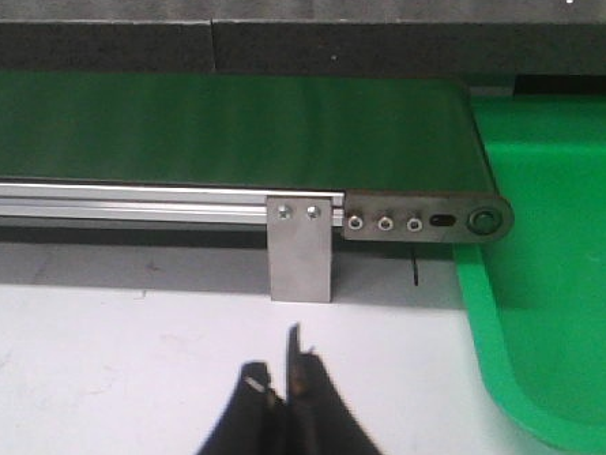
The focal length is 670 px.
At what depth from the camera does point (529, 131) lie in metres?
0.514

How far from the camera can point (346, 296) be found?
37.3 centimetres

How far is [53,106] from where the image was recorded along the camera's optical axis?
41.5 cm

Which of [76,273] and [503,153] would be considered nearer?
[76,273]

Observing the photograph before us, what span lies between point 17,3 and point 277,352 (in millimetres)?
380

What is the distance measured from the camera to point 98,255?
1.327 ft

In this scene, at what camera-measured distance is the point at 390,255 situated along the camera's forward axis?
402 mm

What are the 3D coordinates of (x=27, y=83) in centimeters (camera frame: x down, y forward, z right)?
(-9.6, 44.4, -18.5)

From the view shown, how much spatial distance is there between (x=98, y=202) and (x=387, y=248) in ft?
0.563

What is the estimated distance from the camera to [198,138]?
37.9 cm

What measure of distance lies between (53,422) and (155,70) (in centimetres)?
29.3

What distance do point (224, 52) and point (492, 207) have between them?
25.9 cm

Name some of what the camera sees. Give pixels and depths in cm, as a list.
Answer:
- green bin (603, 311): 36.2 cm
- white table (44, 379): 32.2 cm

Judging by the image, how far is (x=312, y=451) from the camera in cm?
8.3

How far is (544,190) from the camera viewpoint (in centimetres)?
46.8

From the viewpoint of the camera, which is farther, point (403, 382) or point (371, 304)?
point (371, 304)

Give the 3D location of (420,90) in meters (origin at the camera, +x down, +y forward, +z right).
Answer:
(-0.088, 0.434, 0.075)

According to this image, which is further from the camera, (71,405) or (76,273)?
(76,273)
